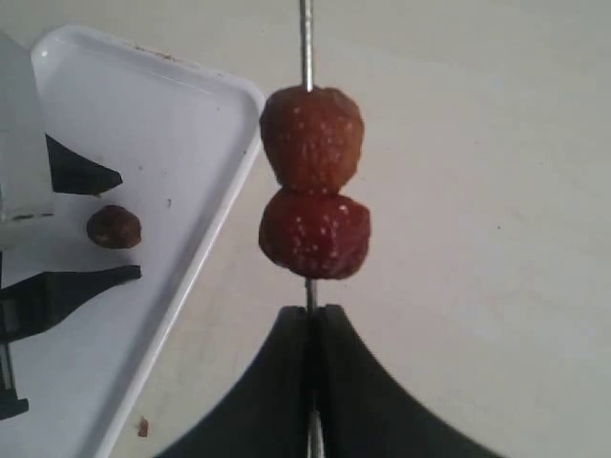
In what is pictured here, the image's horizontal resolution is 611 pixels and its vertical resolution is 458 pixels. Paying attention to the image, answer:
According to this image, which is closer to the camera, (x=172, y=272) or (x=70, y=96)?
(x=172, y=272)

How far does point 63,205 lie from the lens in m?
0.302

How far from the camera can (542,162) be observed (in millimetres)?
238

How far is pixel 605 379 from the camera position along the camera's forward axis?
0.682 feet

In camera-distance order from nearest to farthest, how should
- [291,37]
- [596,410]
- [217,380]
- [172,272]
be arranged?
[596,410] → [217,380] → [172,272] → [291,37]

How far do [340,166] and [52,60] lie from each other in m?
0.316

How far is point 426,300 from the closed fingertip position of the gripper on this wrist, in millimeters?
130

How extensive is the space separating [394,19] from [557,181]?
13.0 centimetres

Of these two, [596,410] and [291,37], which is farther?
[291,37]

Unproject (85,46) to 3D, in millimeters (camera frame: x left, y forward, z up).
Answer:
(153, 333, 116)

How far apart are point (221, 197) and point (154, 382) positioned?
0.108 metres

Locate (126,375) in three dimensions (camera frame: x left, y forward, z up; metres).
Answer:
(0.098, 0.262, -0.091)

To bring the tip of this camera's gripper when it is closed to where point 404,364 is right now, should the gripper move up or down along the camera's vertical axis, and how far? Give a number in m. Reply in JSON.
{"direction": "down", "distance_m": 0.041}

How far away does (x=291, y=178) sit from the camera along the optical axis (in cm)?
9.9

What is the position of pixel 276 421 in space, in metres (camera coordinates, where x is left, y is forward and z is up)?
(0.004, 0.069, -0.031)

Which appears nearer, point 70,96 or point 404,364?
point 404,364

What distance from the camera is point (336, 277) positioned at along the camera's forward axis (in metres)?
0.101

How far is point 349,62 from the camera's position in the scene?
0.281 m

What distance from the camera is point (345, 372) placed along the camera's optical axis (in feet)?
0.276

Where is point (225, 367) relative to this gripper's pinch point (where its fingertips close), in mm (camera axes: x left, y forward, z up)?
(43, 131, -50)

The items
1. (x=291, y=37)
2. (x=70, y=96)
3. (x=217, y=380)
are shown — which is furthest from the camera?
(x=70, y=96)

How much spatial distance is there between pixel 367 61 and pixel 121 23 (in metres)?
0.179

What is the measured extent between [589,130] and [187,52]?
24.1 cm

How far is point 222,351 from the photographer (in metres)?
0.254

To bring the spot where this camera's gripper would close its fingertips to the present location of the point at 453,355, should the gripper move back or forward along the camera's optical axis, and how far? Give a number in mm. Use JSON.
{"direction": "forward", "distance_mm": 105}

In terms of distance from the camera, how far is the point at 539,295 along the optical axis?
0.732ft
